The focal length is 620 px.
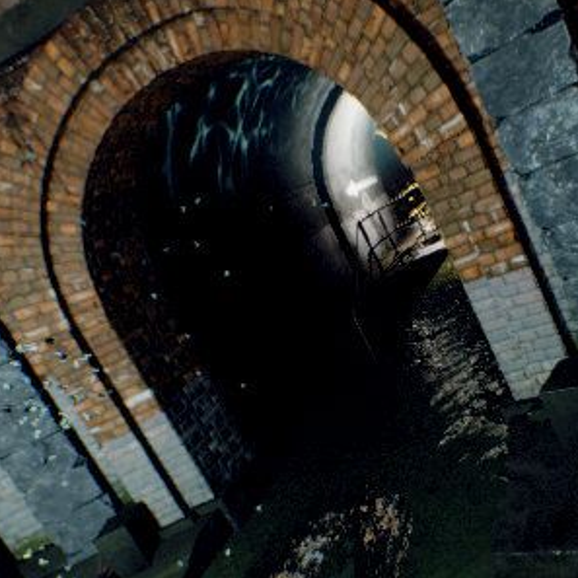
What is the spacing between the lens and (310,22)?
461cm

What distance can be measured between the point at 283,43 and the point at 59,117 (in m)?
2.07

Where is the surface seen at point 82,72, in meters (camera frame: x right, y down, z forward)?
(-1.60, -1.73, 5.59)

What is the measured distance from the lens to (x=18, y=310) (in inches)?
242

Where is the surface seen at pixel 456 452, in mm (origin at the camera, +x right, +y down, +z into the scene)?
(1674, 1621, 5867)

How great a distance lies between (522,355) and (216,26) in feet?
11.4

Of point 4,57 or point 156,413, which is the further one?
point 156,413

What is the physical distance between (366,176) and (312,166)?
153 inches

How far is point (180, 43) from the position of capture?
17.6 ft

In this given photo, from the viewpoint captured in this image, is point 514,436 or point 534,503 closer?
point 534,503

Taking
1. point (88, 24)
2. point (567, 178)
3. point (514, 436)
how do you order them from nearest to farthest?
point (567, 178), point (514, 436), point (88, 24)

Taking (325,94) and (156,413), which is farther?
(325,94)

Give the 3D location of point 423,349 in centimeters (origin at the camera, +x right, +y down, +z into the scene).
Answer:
(222, 99, 979)

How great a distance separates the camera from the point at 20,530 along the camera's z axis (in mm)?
6579

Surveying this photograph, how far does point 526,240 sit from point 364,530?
115 inches

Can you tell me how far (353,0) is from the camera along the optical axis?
4342 mm

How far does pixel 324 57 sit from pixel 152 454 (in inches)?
159

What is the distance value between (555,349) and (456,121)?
5.89ft

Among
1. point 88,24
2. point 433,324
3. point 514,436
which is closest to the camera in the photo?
point 514,436

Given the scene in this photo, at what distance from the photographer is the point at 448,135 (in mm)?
4258

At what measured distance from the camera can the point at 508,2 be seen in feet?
11.9

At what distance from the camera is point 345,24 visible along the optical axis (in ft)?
14.6

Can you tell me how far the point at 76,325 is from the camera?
6255 millimetres
